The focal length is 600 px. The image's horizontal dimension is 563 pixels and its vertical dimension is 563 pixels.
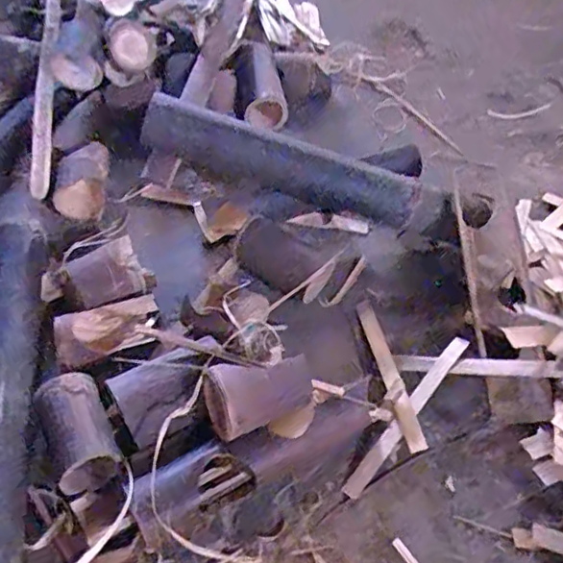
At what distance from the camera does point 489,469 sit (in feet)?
2.180

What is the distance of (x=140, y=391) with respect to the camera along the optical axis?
0.636 metres

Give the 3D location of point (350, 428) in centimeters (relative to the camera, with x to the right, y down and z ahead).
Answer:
(7.5, 16.2, 66.1)

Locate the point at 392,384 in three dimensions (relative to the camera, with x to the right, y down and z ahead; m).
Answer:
(0.128, 0.119, 0.692)

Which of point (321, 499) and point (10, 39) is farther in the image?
point (10, 39)

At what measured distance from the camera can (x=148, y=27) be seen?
108.4 centimetres

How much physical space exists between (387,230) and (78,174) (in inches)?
18.22

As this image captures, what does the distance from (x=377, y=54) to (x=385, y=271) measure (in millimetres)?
518

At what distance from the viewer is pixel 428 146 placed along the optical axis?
3.334ft

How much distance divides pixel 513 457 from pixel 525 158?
564 mm

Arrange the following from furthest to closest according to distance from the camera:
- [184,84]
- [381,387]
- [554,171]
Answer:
[554,171] → [184,84] → [381,387]

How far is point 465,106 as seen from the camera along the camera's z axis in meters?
1.095

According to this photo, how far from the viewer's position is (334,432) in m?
0.653

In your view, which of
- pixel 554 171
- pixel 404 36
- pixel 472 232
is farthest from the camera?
pixel 404 36

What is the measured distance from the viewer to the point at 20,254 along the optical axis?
0.769m

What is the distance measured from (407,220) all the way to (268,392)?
1.198 ft

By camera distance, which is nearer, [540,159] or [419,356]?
[419,356]

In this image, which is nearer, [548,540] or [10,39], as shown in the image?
[548,540]

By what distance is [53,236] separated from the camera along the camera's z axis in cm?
77.3

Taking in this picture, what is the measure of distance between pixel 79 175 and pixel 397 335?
517 millimetres

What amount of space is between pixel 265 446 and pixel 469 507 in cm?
22.9

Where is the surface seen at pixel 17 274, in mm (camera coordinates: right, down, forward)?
(-334, -9, 762)

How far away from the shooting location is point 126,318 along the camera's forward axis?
0.751 meters
